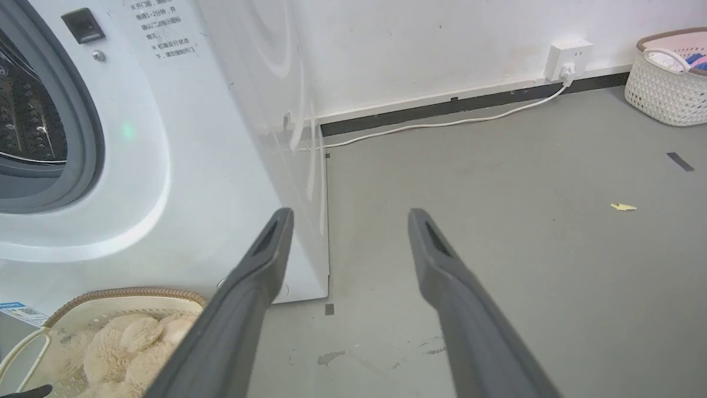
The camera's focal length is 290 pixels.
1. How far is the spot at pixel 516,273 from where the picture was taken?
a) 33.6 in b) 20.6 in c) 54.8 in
b)
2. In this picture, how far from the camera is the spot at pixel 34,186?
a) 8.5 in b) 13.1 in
b)
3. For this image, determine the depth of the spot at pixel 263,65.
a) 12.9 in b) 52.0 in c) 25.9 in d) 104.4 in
a)
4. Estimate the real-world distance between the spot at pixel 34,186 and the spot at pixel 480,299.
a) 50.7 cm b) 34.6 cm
a)
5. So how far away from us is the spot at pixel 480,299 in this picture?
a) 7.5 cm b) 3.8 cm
a)
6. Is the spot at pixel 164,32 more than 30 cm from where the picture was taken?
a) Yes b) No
b)
